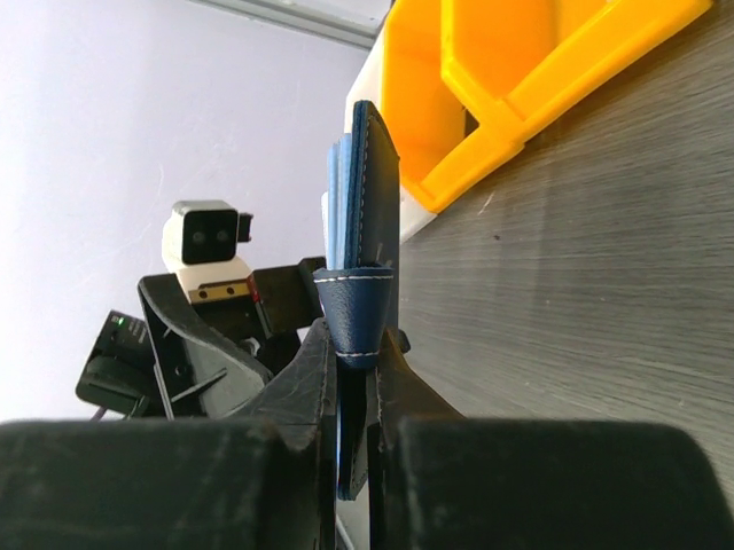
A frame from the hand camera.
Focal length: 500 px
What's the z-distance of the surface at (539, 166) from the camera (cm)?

That's 32.9 cm.

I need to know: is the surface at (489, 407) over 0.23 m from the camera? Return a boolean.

True

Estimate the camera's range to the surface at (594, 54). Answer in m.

Close to 0.236 m.

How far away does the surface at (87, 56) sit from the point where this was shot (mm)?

It's 737 mm away.

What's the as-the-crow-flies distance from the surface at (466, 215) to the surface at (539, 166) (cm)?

roughly 9.6 cm

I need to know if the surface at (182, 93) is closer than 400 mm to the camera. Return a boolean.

False

